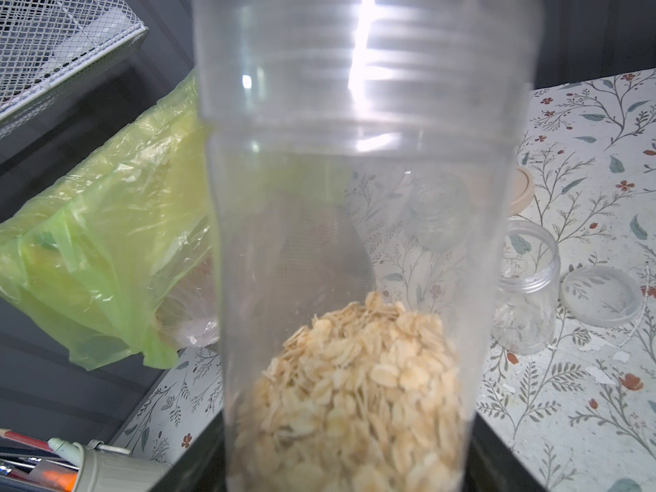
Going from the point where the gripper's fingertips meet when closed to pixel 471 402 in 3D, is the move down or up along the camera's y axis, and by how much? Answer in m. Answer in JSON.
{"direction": "down", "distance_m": 0.097}

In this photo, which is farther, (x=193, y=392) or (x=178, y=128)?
(x=193, y=392)

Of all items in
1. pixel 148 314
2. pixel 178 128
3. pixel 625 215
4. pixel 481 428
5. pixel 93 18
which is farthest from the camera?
pixel 93 18

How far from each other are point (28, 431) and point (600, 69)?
102.4 cm

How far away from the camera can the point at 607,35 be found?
0.394m

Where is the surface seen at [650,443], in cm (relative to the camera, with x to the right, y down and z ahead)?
(22.9, 13.1, 18.1)

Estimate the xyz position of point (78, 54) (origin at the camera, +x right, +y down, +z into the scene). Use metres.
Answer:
(-0.267, -0.193, 0.313)

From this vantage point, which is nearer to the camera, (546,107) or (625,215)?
(625,215)

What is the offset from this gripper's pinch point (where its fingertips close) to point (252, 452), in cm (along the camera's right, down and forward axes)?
(-2.2, -0.9, -3.5)

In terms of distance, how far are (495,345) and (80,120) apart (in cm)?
60.0

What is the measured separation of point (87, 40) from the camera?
1.045 feet

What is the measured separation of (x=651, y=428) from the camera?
18.4 cm

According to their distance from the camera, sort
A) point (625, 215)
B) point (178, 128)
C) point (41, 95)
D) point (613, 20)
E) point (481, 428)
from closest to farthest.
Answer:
point (481, 428)
point (178, 128)
point (625, 215)
point (41, 95)
point (613, 20)

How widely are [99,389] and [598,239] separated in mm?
730

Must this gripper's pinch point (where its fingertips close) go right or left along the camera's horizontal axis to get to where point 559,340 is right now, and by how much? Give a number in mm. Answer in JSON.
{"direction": "right", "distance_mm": 208}

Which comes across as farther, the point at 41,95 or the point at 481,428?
the point at 41,95

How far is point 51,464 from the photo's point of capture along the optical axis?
0.307 m

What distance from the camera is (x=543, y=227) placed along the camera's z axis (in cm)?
31.2

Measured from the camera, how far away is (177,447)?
0.390 metres

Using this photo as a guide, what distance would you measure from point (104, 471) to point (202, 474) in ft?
1.169

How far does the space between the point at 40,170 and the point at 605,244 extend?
0.695 metres

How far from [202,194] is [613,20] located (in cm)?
60.8

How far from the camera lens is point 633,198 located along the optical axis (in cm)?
28.0

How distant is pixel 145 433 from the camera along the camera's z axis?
43.6cm

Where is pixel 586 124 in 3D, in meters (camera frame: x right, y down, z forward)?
(0.365, -0.161, 0.366)

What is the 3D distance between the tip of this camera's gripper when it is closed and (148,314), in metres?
0.146

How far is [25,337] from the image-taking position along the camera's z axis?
41.1 centimetres
